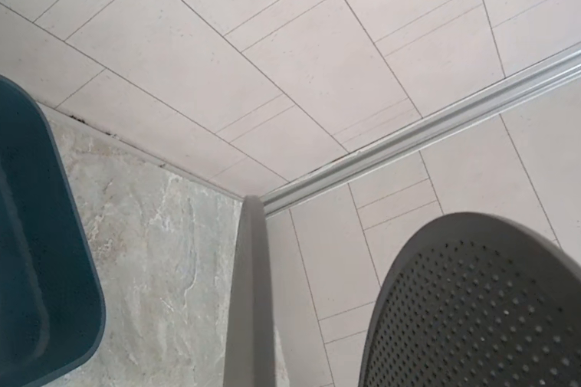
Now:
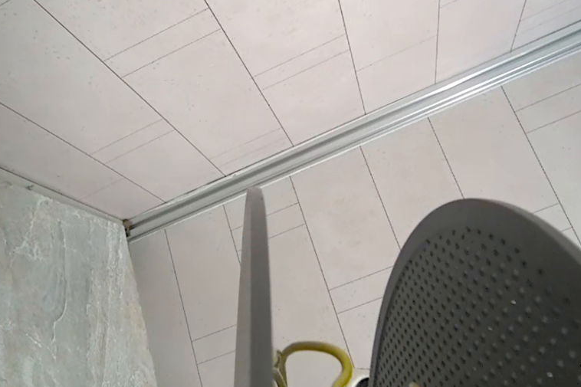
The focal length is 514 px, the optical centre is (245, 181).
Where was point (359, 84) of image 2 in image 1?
[495, 43]
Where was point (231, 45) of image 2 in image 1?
[349, 9]
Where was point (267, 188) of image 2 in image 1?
[393, 163]
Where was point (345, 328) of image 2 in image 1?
hidden
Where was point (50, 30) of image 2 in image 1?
[173, 8]
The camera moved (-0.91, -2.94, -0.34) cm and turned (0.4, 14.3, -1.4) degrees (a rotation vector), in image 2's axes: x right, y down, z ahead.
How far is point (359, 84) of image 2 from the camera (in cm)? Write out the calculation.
In image 1: (495, 43)
Lens distortion: small, but non-square pixels can throw off triangulation
Depth by eye: about 78.2 cm
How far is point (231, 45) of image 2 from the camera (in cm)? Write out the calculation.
In image 1: (349, 9)
Lens distortion: small, but non-square pixels can throw off triangulation
Depth by eye: about 60.9 cm
